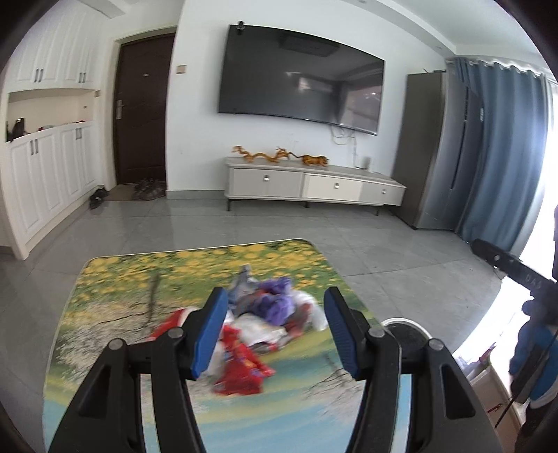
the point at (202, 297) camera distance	36 cm
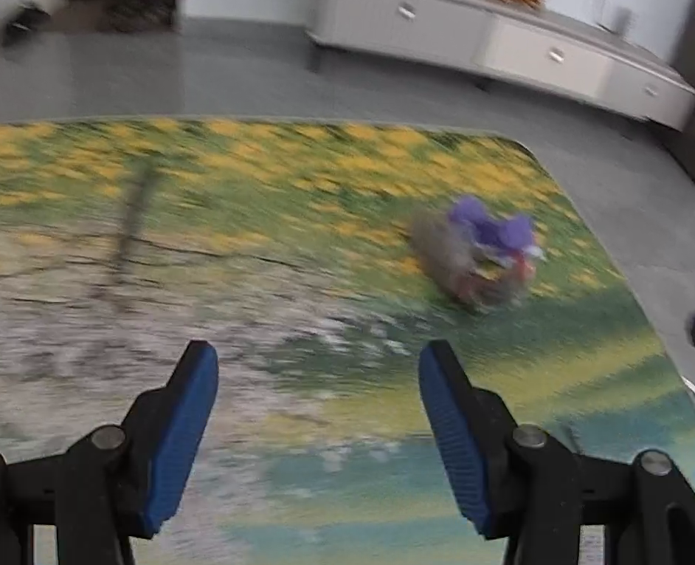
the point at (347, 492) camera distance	20 cm
